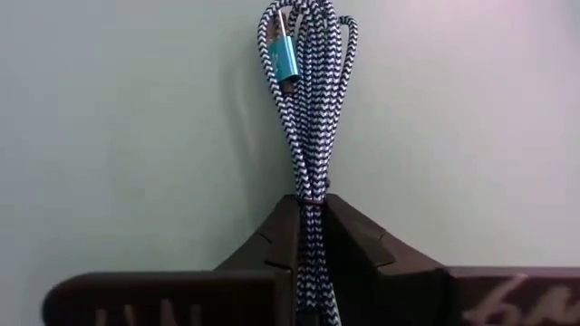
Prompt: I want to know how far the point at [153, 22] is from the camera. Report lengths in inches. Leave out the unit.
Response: 4.9

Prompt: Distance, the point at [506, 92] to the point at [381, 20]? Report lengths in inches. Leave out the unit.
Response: 3.0

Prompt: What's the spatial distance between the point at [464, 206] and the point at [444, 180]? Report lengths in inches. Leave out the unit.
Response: 0.6

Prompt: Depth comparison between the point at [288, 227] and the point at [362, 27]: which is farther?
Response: point at [362, 27]

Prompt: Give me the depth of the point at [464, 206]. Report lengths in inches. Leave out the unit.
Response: 5.3

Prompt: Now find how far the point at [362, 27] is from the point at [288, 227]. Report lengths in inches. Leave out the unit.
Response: 4.4

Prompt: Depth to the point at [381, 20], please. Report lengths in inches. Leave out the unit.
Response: 5.8

